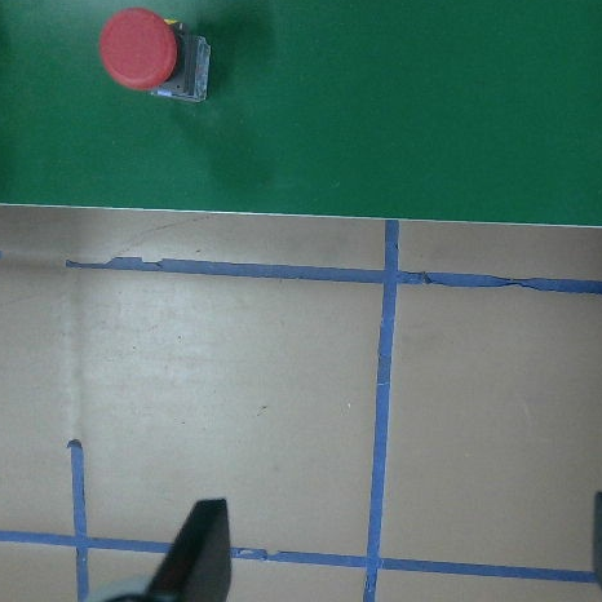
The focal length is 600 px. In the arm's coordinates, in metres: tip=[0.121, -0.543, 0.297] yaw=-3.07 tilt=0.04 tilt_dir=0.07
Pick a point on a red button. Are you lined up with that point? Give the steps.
Red button: pixel (142, 49)
Going straight down, the gripper lands at: (396, 324)
Offset right in the picture ≈ -0.128 m
Offset up in the picture ≈ 0.167 m
Picture right, in the arm's axes = (cos(yaw), sin(yaw)) = (cos(-3.07), sin(-3.07)) = (-0.997, -0.072)
Picture up, in the arm's axes = (-sin(yaw), cos(yaw)) = (0.072, -0.997)
Move = offset right × picture right + offset up × picture up = -0.128 × (-0.997, -0.072) + 0.167 × (0.072, -0.997) = (0.140, -0.157) m
Goal = tip + move = (0.121, -0.543) + (0.140, -0.157) = (0.261, -0.700) m
Length of the move = √(0.140² + (-0.157)²) = 0.210 m
Lined up (within 0.02 m)? 0.210 ≥ 0.02, so no
